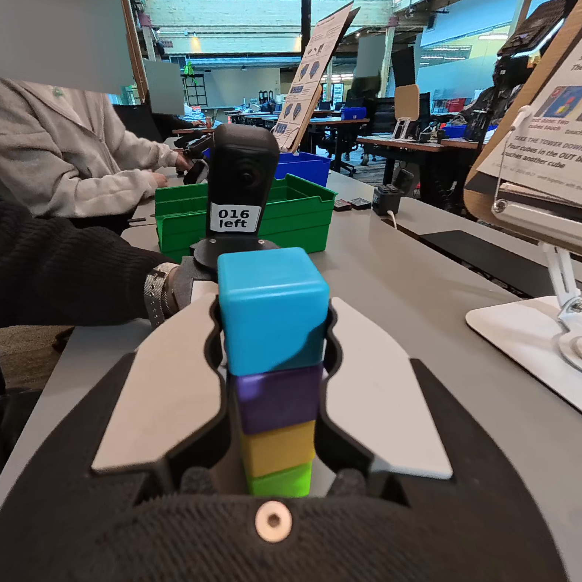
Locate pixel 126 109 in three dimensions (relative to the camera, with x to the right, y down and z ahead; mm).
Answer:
(-1101, -1186, 2030)

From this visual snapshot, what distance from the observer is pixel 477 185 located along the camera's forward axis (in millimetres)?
321

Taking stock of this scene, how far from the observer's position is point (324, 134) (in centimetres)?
462.3

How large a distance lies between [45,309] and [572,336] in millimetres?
585

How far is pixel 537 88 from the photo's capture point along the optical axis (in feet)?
1.00

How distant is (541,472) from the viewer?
215 mm

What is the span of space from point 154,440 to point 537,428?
305mm

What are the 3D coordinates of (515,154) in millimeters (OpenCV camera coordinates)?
(203, -122, 299)

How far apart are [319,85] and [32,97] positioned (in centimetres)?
83.2

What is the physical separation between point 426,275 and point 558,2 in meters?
1.97

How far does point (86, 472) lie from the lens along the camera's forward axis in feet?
0.18

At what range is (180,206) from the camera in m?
0.61

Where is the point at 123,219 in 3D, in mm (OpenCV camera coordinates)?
(-503, -205, 880)

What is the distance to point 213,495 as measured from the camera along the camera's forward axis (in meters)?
0.05

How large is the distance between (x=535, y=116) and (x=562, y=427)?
0.27 metres

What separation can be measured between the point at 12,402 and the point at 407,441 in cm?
45.8

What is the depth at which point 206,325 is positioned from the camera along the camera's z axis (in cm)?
10.4

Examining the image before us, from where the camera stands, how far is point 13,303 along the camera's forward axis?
12.48 inches
